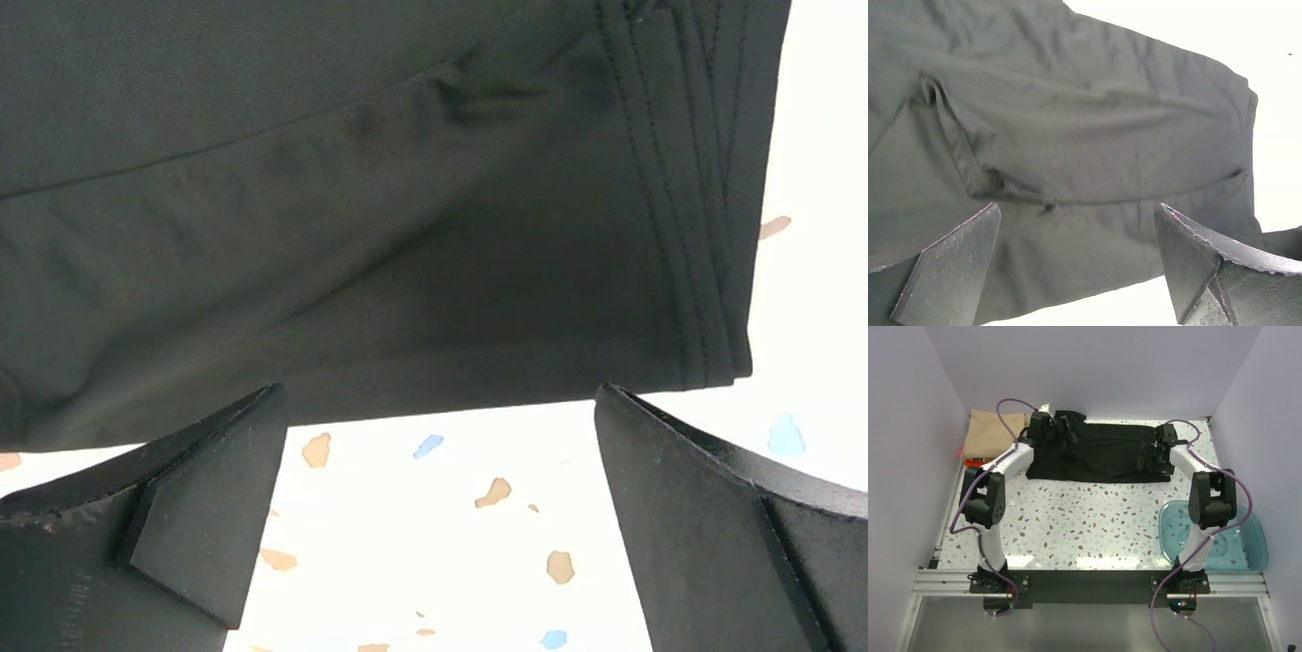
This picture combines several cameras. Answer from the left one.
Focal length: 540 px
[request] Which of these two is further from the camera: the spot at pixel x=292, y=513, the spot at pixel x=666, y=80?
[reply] The spot at pixel x=292, y=513.
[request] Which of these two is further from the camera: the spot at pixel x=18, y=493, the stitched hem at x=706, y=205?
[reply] The stitched hem at x=706, y=205.
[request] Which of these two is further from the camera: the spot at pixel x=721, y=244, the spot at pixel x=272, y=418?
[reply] The spot at pixel x=721, y=244.
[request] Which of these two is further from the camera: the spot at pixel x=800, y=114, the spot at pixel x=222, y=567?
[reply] The spot at pixel x=800, y=114.
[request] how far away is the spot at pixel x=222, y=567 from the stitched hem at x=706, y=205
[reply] 6.2 inches.
